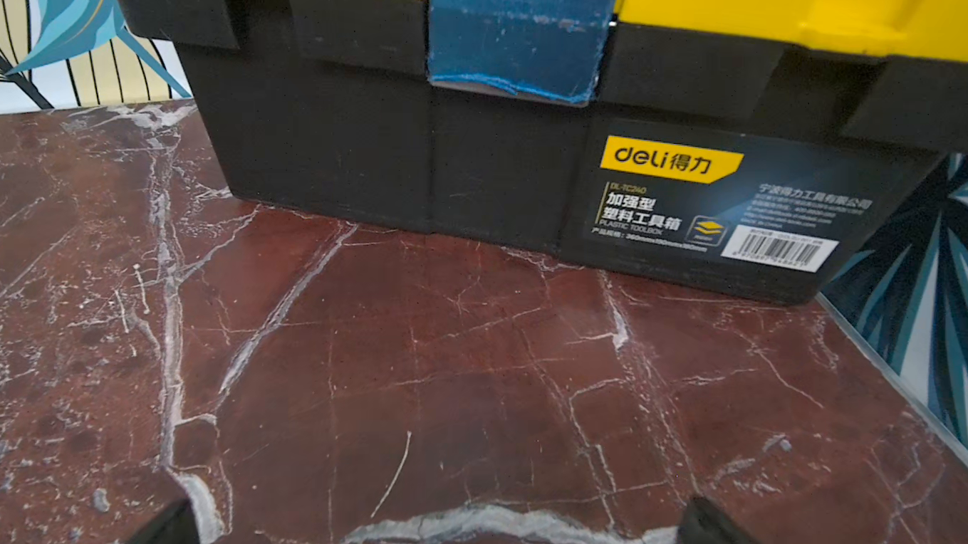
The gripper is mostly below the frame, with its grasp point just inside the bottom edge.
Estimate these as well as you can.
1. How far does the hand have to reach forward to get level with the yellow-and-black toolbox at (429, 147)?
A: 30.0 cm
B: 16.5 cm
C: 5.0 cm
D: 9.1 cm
B
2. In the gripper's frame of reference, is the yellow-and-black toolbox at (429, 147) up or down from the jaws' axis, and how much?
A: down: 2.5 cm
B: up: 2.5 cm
B
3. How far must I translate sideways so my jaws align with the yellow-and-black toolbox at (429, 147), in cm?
Left: 0.4 cm.
